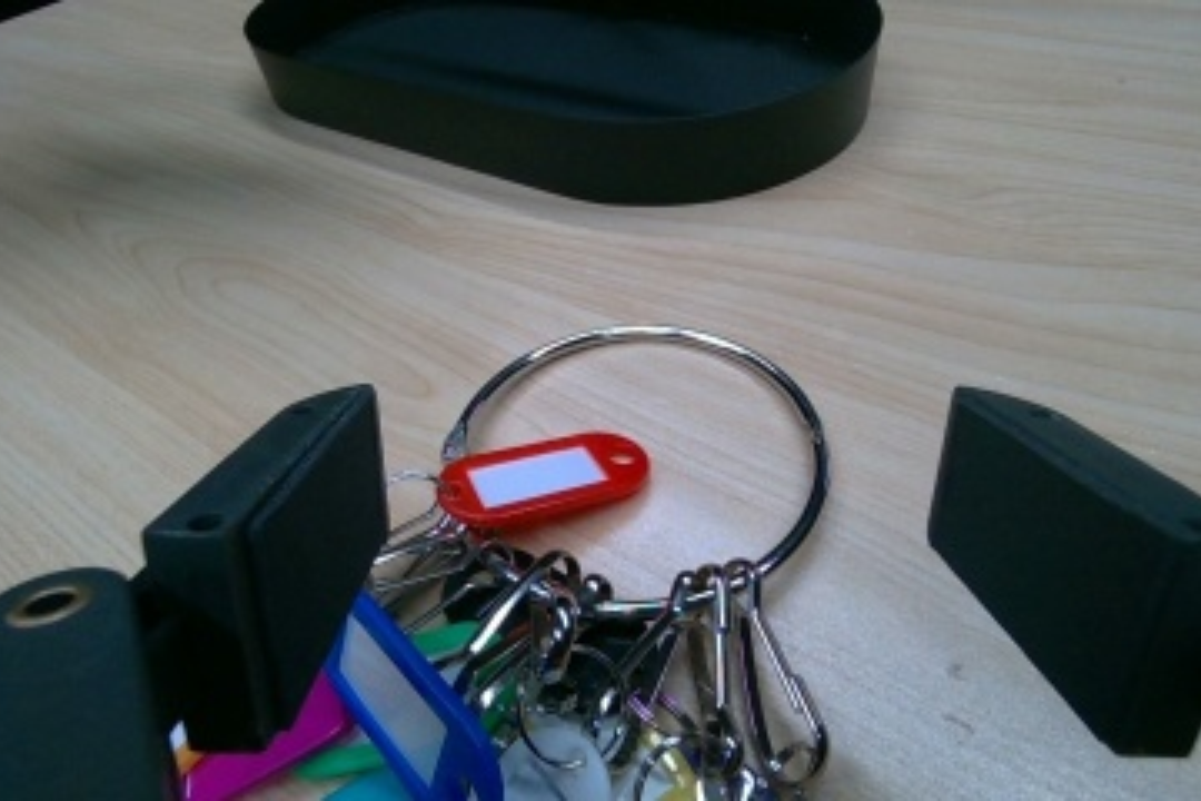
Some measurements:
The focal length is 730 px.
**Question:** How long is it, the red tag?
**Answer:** 0.045 m

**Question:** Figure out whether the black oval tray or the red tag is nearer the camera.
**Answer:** the red tag

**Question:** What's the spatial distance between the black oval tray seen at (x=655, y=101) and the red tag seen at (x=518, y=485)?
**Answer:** 0.199 m

